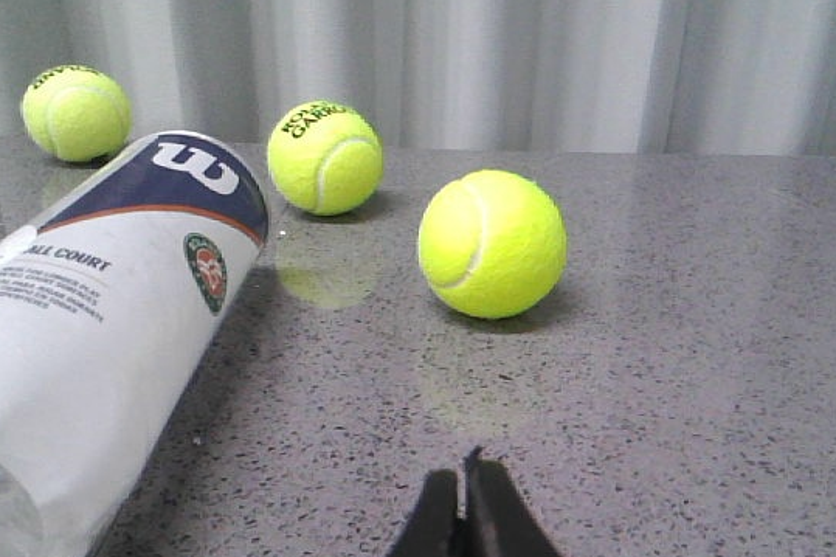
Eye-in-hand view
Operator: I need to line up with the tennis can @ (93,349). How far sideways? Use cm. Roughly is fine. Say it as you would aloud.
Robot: left: ten centimetres
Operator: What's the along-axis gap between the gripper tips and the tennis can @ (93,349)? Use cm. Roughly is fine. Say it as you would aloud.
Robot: nine centimetres
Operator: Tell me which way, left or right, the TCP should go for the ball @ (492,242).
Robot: right
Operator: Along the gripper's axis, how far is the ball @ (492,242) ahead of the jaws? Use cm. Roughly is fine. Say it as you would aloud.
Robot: twenty-one centimetres
